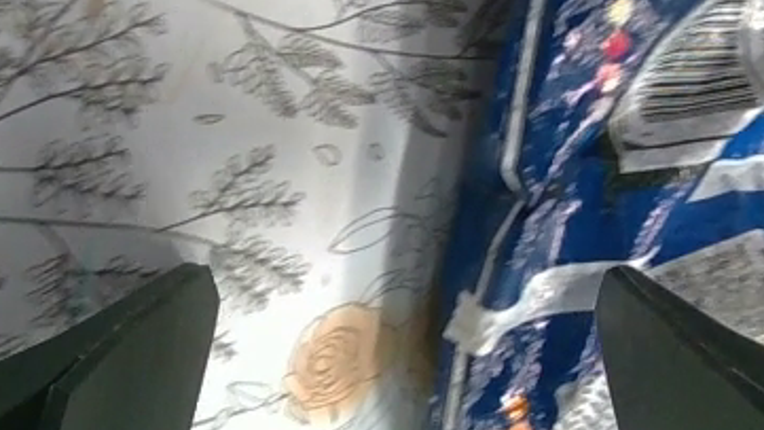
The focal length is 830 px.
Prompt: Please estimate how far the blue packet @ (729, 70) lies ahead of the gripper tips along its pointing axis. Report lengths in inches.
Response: 2.5

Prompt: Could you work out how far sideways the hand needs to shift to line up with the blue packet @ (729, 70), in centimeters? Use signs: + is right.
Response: 7.7

